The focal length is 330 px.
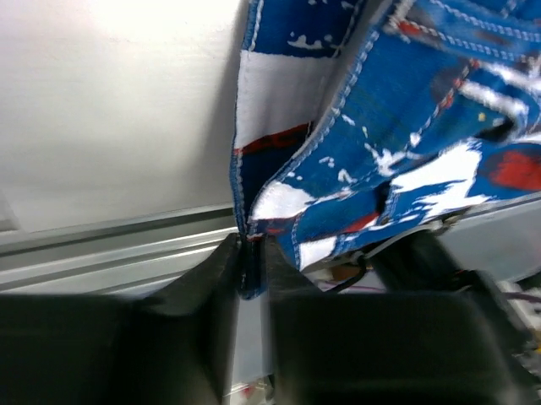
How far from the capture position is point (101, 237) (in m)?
0.18

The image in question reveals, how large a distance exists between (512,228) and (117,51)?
0.56 m

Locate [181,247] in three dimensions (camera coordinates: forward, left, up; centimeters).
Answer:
(21.1, 5.3, -2.7)

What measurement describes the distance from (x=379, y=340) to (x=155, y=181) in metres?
0.15

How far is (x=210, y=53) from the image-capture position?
0.404 feet

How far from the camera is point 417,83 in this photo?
12.8 centimetres

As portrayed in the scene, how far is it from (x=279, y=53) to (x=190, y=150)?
0.197 ft

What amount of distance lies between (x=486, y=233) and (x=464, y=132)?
370 mm

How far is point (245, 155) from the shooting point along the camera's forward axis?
142 mm

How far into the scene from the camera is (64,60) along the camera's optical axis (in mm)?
108

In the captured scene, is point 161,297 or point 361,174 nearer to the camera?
point 161,297

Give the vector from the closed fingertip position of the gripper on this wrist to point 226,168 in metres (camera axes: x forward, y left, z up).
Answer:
(0.024, 0.014, 0.036)

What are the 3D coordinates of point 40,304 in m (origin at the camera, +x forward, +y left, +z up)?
(0.034, 0.023, -0.010)

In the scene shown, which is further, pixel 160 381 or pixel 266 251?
pixel 266 251

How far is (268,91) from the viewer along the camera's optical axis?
0.13m

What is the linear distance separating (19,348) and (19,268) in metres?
0.18

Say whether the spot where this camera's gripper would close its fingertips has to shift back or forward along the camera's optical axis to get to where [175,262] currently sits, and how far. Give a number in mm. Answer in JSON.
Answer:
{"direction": "forward", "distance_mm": 71}

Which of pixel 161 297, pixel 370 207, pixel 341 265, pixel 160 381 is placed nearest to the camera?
pixel 160 381

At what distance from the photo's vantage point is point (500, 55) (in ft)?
0.45

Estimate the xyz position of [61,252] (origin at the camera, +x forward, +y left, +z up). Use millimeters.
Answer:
(176, 109, -25)

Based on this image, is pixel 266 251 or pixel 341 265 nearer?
pixel 266 251

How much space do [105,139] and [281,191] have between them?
0.08 m

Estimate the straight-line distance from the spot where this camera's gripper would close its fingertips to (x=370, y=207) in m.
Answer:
0.08

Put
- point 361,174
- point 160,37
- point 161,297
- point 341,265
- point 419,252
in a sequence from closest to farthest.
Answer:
1. point 161,297
2. point 160,37
3. point 361,174
4. point 419,252
5. point 341,265

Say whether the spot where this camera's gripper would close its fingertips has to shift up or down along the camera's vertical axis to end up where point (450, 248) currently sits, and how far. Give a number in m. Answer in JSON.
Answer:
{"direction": "down", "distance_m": 0.041}

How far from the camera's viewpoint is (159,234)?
0.638 ft

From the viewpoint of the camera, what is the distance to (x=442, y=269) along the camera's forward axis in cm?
24.9
